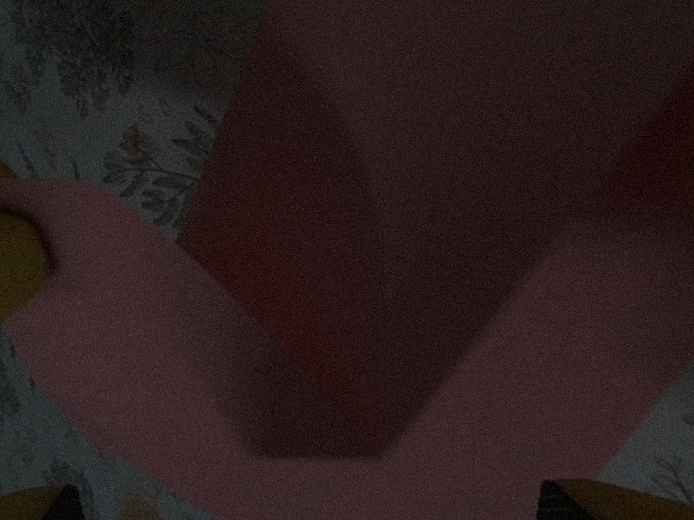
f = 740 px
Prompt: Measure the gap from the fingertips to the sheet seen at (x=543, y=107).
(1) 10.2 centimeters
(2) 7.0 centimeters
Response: 2

